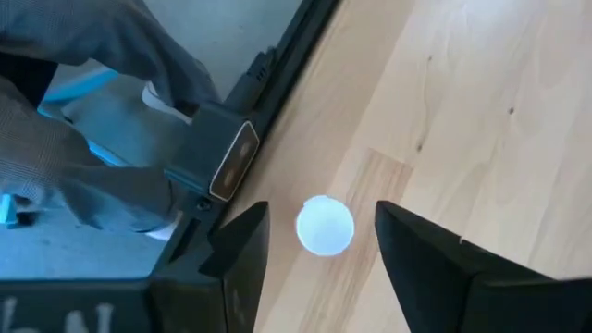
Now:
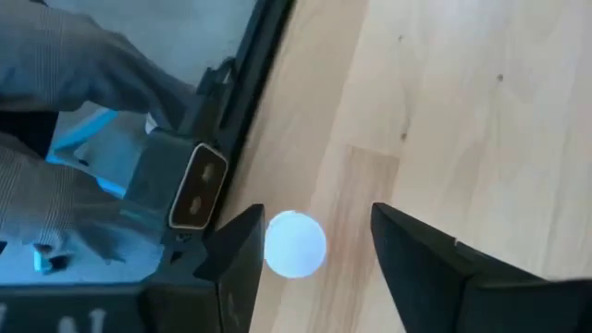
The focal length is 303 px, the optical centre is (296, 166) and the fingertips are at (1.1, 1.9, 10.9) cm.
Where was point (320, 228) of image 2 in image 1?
[348, 214]
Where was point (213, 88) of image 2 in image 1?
[260, 71]
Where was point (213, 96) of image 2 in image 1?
[259, 79]
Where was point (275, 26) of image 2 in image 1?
[317, 25]
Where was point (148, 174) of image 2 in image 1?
[195, 141]
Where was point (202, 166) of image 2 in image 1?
[242, 143]
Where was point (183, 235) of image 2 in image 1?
[204, 204]
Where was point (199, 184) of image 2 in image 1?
[236, 159]
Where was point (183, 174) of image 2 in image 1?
[229, 146]
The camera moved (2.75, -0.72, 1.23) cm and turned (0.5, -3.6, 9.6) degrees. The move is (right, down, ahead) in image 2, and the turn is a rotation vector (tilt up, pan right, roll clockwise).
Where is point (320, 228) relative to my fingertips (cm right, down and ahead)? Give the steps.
In image 1: (348, 214)
Lens distortion: small
Without the rotation = (348, 214) rotated by (-0.5, 3.6, -9.6) degrees = (375, 206)
Disparity in x = 375 − 320 = 55 px
Pixels from centre = 375 − 296 = 79 px
Depth = (focal length × move right − pixels from centre × move ahead) ÷ disparity = (303 × 2.75 − 79 × 1.23) ÷ 55 = (833.25 − 97.17) ÷ 55 = 736.08 ÷ 55 = 13.4 cm
Right of the camera = (x − centre x) × depth ÷ focal length = (320 − 296) × 13.4 ÷ 303 = 1.1 cm
Down from the camera = (y − centre y) × depth ÷ focal length = (228 − 166) × 13.4 ÷ 303 = 2.7 cm
From the fingertips = (right, down, depth) − fingertips = (1.1, 2.7, 13.4) − (1.1, 1.9, 10.9) = (0.0, 0.8, 2.5) cm
Between the fingers? no
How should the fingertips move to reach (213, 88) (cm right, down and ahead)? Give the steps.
In image 1: (260, 71)
Lens distortion: small
Without the rotation = (260, 71) rotated by (-0.5, 3.6, -9.6) degrees = (264, 80)
Disparity in x = 264 − 213 = 51 px
Pixels from centre = 264 − 296 = -32 px
Depth = (focal length × move right − pixels from centre × move ahead) ÷ disparity = (303 × 2.75 − (-32) × 1.23) ÷ 51 = (833.25 − (-39.36)) ÷ 51 = 872.61 ÷ 51 = 17.1 cm
Right of the camera = (x − centre x) × depth ÷ focal length = (213 − 296) × 17.1 ÷ 303 = -4.7 cm
Down from the camera = (y − centre y) × depth ÷ focal length = (88 − 166) × 17.1 ÷ 303 = -4.4 cm
From the fingertips = (right, down, depth) − fingertips = (-4.7, -4.4, 17.1) − (1.1, 1.9, 10.9) = (-5.8, -6.3, 6.2) cm
Between the fingers? no
